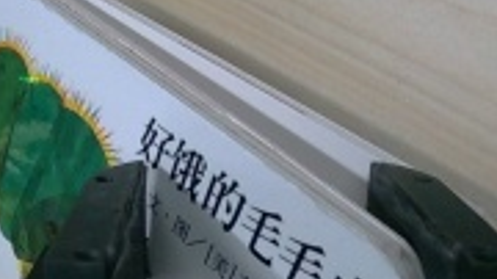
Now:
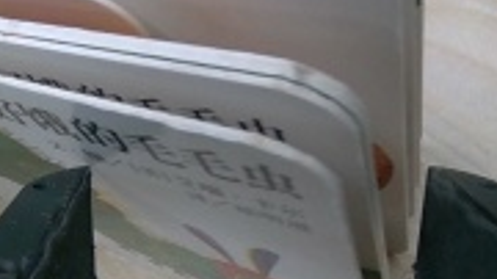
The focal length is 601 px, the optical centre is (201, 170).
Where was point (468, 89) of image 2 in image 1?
out of view
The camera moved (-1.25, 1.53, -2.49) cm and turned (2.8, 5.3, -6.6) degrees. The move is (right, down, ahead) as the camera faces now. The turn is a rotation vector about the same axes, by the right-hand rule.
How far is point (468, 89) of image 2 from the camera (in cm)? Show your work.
Match in image 1: out of view, so can't triangulate
Depth by eye ≈ 19.5 cm
